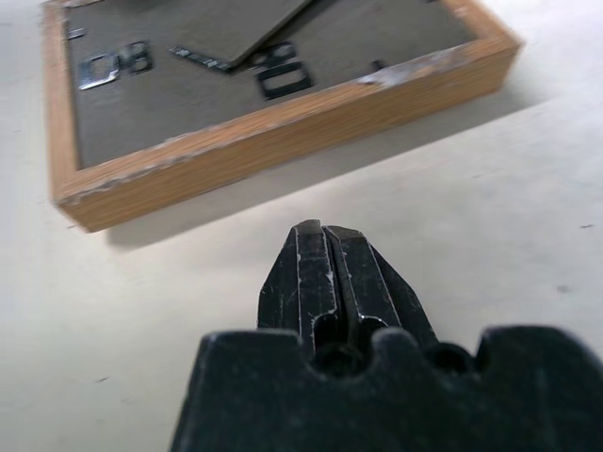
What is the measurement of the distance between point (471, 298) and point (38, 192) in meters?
0.17

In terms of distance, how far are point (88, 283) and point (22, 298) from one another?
2.3 cm

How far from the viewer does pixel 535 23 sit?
180 mm

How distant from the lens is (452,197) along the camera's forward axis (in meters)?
0.14

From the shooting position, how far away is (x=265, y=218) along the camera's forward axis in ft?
0.45

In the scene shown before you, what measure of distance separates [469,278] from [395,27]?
0.10m

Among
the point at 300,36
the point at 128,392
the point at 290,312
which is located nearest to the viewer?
the point at 290,312

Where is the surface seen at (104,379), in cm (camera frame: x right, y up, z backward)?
(-5.9, -4.7, -11.2)

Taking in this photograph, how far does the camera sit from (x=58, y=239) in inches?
5.48

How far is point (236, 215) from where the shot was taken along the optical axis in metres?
0.14

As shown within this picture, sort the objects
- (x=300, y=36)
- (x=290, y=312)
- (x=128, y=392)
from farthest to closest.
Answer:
(x=300, y=36), (x=128, y=392), (x=290, y=312)

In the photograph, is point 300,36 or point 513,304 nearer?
point 513,304

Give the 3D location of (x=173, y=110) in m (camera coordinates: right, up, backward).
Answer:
(-0.045, 0.043, -0.137)

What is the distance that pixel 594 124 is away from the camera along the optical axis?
0.486 ft

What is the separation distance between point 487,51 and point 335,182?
7.4 centimetres

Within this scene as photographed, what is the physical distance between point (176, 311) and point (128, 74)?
102 millimetres

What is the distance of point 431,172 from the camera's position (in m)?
0.14

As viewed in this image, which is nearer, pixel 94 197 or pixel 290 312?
pixel 290 312

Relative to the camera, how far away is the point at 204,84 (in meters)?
0.14

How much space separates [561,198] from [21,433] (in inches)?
7.48

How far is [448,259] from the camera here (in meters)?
0.12

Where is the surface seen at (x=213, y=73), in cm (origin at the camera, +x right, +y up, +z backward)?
(-3.3, 6.0, -14.7)

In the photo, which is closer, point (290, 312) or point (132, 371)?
point (290, 312)
